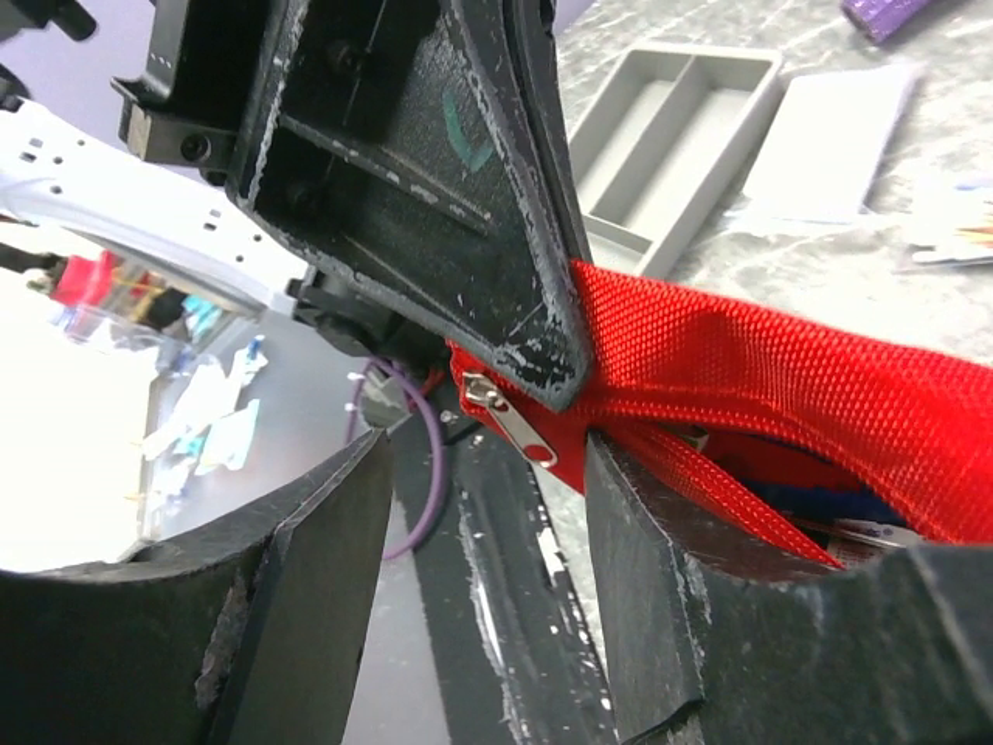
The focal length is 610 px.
The lateral correction needed for the red fabric at column 897, row 415 is to the right.
The gap from the gripper tips to the grey divided tray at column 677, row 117 is around 39.1 cm.
From where the picture was taken, the red fabric at column 897, row 415 is about 8.3 cm away.
